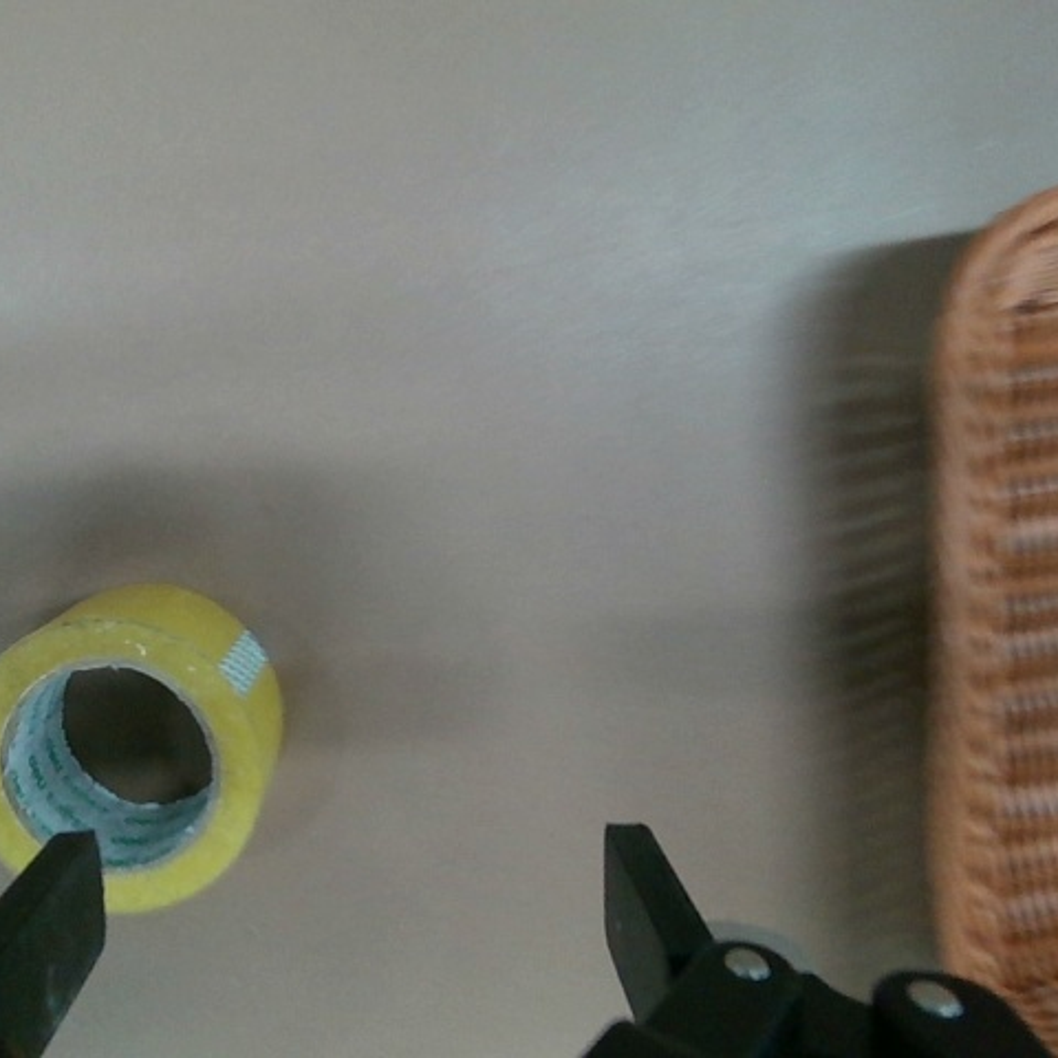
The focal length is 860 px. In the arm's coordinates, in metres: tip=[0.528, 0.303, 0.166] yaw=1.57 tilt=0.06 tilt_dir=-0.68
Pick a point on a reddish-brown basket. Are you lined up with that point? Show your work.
Reddish-brown basket: at (1037, 640)
Where the gripper would land: (393, 628)
Gap right in the picture ≈ 0.230 m
Gap up in the picture ≈ -0.006 m
Picture right, in the arm's axes = (cos(yaw), sin(yaw)) = (cos(1.57), sin(1.57)) = (0.001, 1.000)
Picture up, in the arm's axes = (-sin(yaw), cos(yaw)) = (-1.000, 0.001)
Move = gap right * picture right + gap up * picture up = 0.230 * (0.001, 1.000) + (-0.006) * (-1.000, 0.001) = (0.006, 0.230) m
Goal = tip + move = (0.528, 0.303) + (0.006, 0.230) = (0.534, 0.533) m
Length of the move = sqrt(0.006^2 + 0.230^2) = 0.230 m
Lined up (within 0.02 m)? 0.230 >= 0.02, so no
